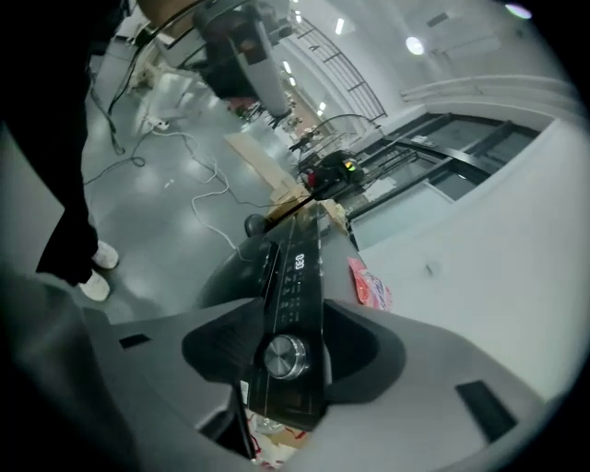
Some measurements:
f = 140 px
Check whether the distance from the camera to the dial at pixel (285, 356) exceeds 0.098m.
Yes
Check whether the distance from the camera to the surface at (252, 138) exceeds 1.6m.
Yes
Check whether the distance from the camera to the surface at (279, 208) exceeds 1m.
Yes
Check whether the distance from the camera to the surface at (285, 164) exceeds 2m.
Yes
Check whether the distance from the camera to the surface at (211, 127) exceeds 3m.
No
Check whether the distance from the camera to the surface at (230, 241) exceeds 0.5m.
Yes
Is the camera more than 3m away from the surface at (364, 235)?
No
